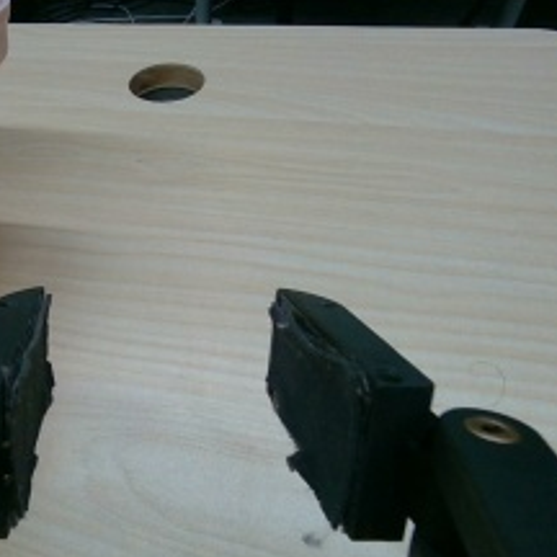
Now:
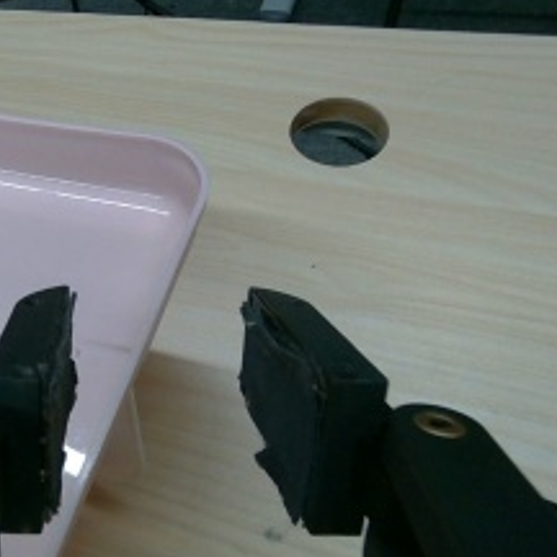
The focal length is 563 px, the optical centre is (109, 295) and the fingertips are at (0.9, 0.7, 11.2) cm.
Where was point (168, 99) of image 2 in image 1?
[34, 69]
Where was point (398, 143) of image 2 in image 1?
[211, 86]
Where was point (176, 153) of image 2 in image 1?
out of view
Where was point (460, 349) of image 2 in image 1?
[249, 202]
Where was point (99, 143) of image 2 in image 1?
out of view
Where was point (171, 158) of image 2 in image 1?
out of view
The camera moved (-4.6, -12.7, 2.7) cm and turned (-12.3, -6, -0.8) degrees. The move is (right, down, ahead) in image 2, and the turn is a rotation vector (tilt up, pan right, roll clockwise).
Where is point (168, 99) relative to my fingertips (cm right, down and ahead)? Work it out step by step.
Same point in image 1: (34, 69)
Lens distortion: small
Without the rotation = (34, 69) rotated by (12.3, 6, 0.8) degrees = (93, -85)
Shift in y = -85 − 99 = -184 px
Pixels from centre = -85 − 295 = -380 px
Depth = (focal length × move down − pixels from centre × move ahead) / shift = (563 × (-12.7) − (-380) × 2.7) / (-184) = (-7150.1 − (-1026)) / (-184) = -6124.1 / (-184) = 33.3 cm
Right of the camera = (x − centre x) × depth / focal length = (168 − 109) × 33.3 / 563 = 3.5 cm
Down from the camera = (y − centre y) × depth / focal length = (99 − 295) × 33.3 / 563 = -11.6 cm
From the fingertips = (right, down, depth) − fingertips = (3.5, -11.6, 33.3) − (0.9, 0.7, 11.2) = (2.6, -12.3, 22.1) cm
Between the fingers? no
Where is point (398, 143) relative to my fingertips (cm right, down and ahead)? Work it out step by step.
Same point in image 1: (211, 86)
Lens distortion: small
Without the rotation = (211, 86) rotated by (12.3, 6, 0.8) degrees = (293, -72)
Shift in y = -72 − 143 = -215 px
Pixels from centre = -72 − 295 = -367 px
Depth = (focal length × move down − pixels from centre × move ahead) / shift = (563 × (-12.7) − (-367) × 2.7) / (-215) = (-7150.1 − (-990.9)) / (-215) = -6159.2 / (-215) = 28.6 cm
Right of the camera ≈ 14.7 cm
Down from the camera ≈ -7.9 cm
From the fingertips = (right, down, depth) − fingertips = (14.7, -7.9, 28.6) − (0.9, 0.7, 11.2) = (13.8, -8.6, 17.4) cm
Between the fingers? no
